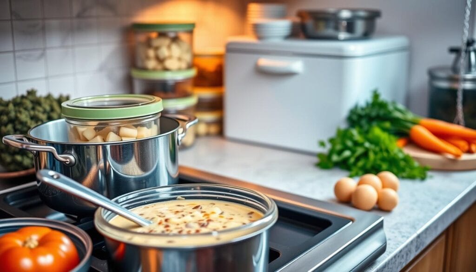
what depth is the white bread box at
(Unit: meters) 1.85 meters.
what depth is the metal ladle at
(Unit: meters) 1.08 meters.
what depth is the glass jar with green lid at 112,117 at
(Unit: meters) 1.24 meters.
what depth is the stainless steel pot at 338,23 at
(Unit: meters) 1.86 meters.
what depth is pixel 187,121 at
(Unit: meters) 1.39 meters.
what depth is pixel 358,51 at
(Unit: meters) 1.79 meters.
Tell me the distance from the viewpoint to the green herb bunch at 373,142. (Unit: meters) 1.72 meters.
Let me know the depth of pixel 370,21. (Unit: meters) 1.90 meters.
